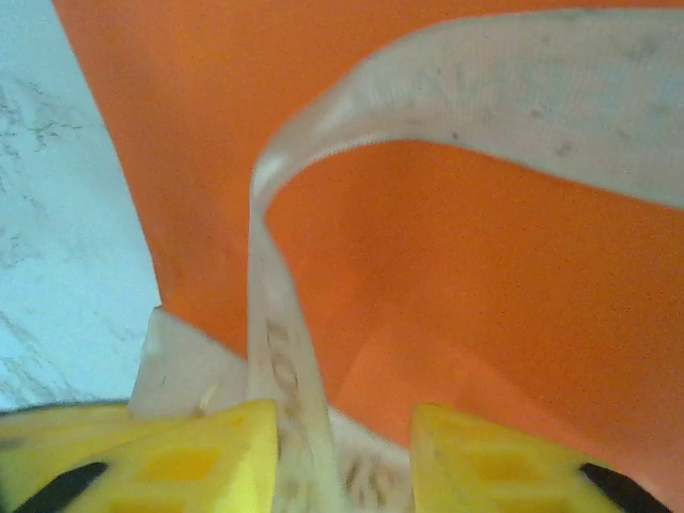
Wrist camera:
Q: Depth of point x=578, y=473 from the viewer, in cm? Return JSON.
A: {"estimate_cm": 6.2}
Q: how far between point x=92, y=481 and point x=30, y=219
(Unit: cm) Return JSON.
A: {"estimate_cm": 27.4}
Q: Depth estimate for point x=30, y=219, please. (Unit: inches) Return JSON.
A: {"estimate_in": 10.6}
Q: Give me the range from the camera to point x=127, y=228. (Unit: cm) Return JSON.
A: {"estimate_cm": 23.2}
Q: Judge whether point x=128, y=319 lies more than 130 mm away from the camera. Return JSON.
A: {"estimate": true}
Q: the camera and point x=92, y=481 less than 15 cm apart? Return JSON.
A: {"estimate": true}
